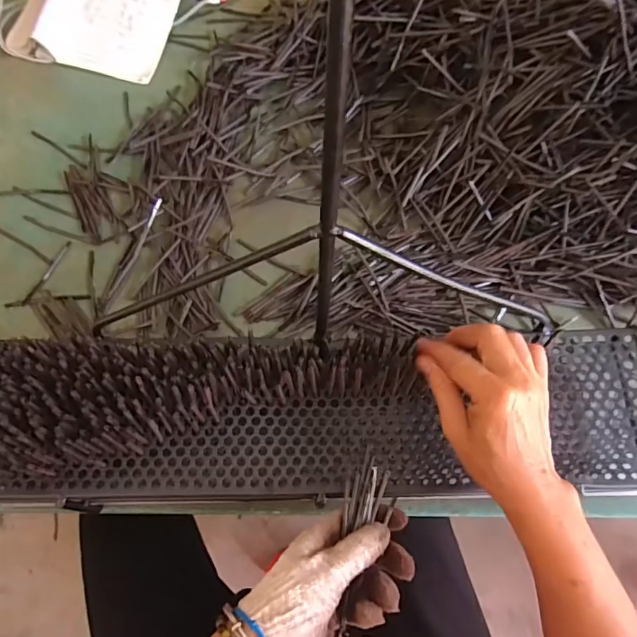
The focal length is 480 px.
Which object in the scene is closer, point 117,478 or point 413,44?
point 117,478

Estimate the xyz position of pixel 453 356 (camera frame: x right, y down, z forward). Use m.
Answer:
(0.098, 0.030, 0.354)

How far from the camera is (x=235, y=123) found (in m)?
0.653

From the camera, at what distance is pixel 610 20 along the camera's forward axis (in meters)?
0.509

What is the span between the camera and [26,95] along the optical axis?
0.684 m

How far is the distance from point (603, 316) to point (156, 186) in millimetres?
546

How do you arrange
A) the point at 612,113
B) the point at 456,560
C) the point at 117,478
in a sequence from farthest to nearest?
the point at 612,113, the point at 456,560, the point at 117,478

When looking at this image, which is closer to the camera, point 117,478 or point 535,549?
point 535,549

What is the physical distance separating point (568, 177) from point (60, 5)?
708 millimetres

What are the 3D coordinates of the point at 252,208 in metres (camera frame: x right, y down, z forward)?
(-0.083, -0.132, 0.608)

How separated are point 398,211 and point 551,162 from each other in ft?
0.563

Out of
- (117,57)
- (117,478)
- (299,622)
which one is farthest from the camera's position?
(117,57)

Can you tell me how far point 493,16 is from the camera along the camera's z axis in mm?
591

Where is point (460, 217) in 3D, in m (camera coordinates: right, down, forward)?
(0.165, -0.113, 0.583)

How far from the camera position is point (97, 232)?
585 millimetres

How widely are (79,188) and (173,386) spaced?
1.196 feet

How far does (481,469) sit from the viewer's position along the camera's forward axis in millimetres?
325

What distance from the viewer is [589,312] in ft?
1.790

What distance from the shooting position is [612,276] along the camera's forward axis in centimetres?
53.8

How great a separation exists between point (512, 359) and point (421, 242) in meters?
0.273

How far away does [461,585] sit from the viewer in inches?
18.95

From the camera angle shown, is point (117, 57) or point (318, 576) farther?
point (117, 57)

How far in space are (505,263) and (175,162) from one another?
0.419 m
